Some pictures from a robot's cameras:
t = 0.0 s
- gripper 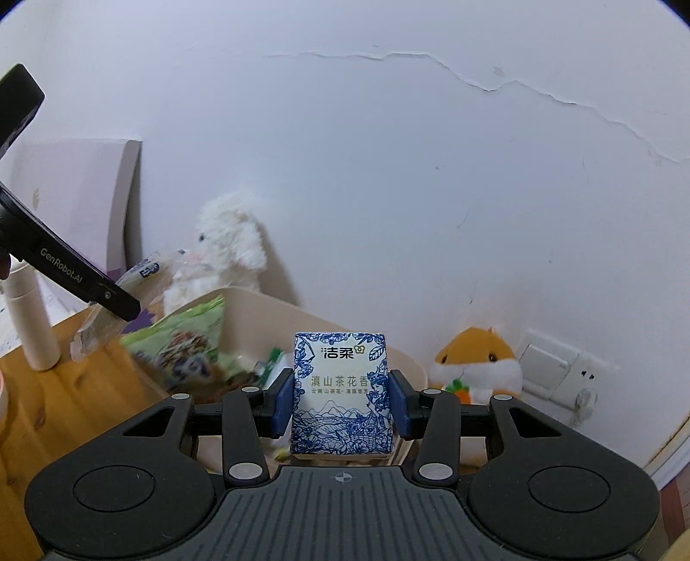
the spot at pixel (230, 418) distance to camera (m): 0.073
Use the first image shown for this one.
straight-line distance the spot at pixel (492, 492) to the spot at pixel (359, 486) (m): 0.032
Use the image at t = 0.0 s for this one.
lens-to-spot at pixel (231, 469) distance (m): 0.051
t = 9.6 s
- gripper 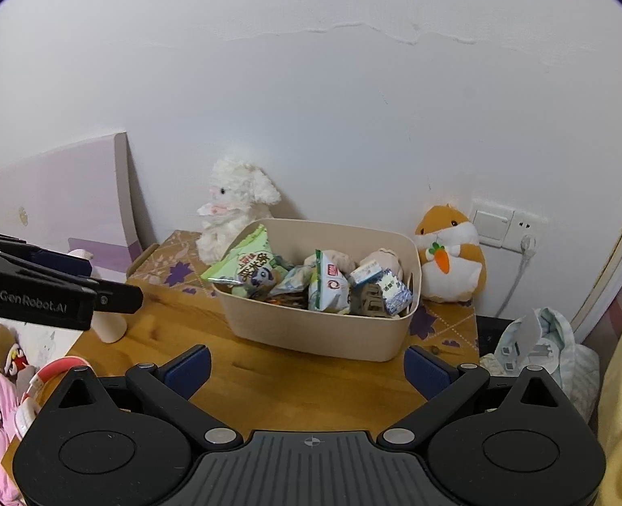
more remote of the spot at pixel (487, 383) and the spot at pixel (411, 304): spot at pixel (411, 304)
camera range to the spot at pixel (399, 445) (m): 0.046
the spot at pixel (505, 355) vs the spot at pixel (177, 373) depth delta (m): 0.254
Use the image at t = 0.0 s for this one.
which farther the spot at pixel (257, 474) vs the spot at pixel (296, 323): spot at pixel (296, 323)
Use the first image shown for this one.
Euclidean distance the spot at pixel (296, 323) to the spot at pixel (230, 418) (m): 0.225
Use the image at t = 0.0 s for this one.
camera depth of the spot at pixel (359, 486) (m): 0.049
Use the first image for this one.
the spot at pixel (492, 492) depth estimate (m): 0.040
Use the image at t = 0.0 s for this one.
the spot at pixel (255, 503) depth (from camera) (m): 0.042
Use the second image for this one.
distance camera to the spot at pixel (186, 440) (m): 0.045
